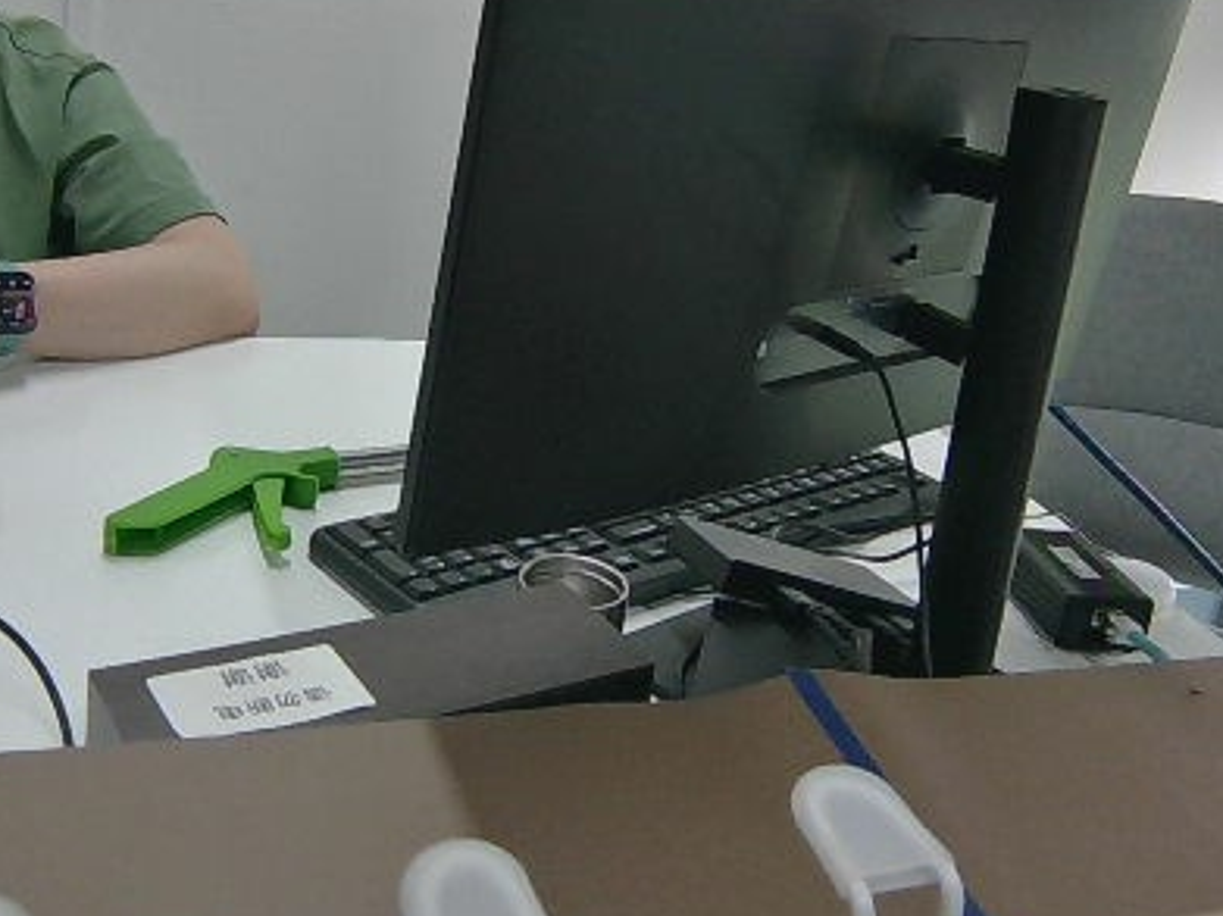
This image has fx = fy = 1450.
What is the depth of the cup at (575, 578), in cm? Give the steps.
Actual size ≈ 5.5 cm
Edge pixels: (530, 559), (628, 601)
Size in pixels = sqrt((628 - 530)^2 + (601 - 559)^2) = 107 px
Depth = focal length * actual size / size in pixels = 1450 * 5.5 / 107 = 74.5 cm
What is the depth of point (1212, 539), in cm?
158.5
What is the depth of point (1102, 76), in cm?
78.4
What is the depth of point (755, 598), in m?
0.75
